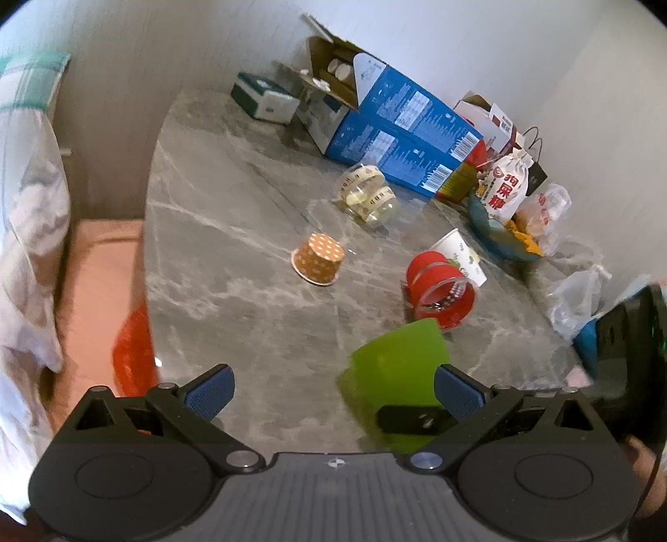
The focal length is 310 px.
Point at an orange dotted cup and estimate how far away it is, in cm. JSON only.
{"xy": [318, 258], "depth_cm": 27.8}
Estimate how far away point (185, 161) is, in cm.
32.2
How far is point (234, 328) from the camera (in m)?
0.22
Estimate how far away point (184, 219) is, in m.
0.26
